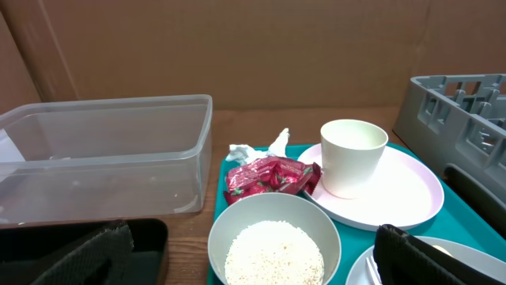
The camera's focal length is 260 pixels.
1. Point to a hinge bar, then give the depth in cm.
I'd need a view that shows the hinge bar, and this one doesn't.
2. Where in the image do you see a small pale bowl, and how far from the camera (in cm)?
x=273, y=207, 29cm
